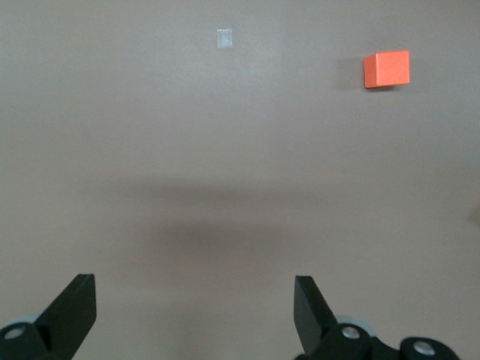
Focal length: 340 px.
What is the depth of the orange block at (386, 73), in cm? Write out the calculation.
Actual size ≈ 5.2 cm
Edges: (385, 51), (388, 86)
Size in the image = √((388 − 385)² + (86 − 51)²) = 35 px
Distance from the camera = focal length × actual size ÷ size in the image = 340 × 5.2 ÷ 35 = 50.5 cm
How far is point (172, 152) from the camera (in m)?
0.576
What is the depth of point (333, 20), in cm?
54.1
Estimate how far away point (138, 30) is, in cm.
55.3
